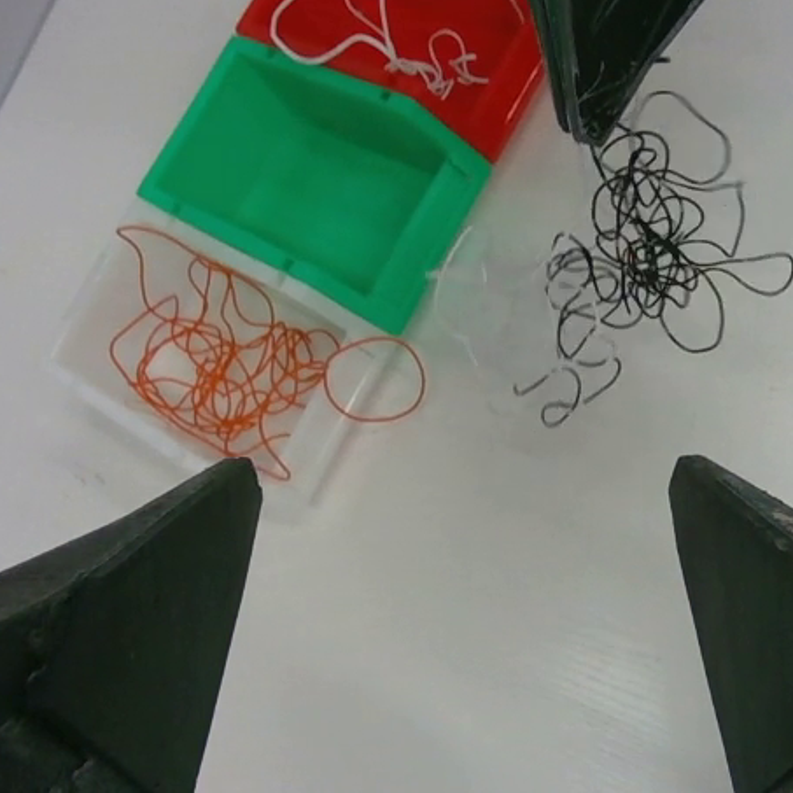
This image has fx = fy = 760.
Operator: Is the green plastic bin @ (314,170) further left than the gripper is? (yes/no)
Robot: yes
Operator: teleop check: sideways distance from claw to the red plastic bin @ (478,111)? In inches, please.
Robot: 0.3 to the right
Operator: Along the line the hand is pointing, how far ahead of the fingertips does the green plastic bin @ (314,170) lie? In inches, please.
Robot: 14.3
